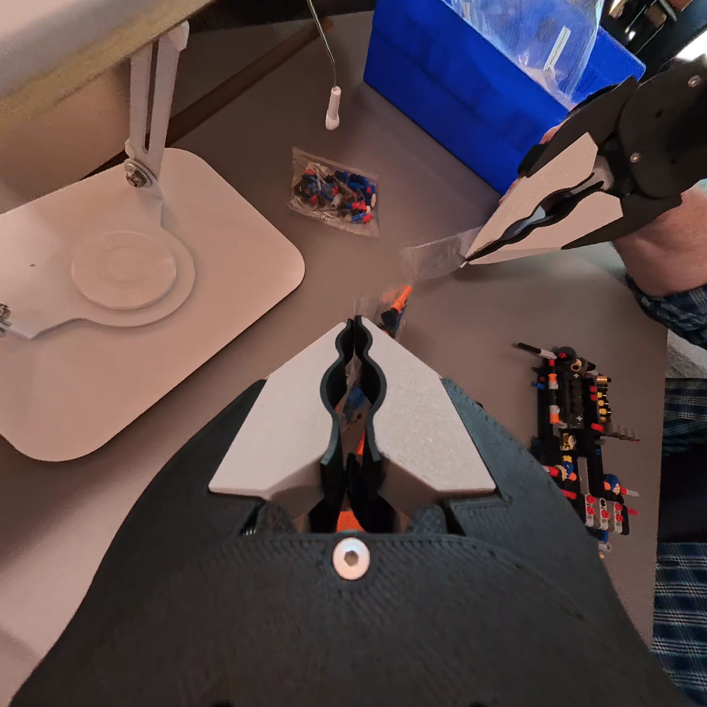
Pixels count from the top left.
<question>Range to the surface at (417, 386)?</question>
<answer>I'd say 9.2 cm.</answer>
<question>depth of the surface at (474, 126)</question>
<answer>The depth is 33.4 cm.</answer>
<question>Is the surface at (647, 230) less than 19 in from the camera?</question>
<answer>yes</answer>
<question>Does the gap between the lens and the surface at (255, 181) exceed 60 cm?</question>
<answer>no</answer>
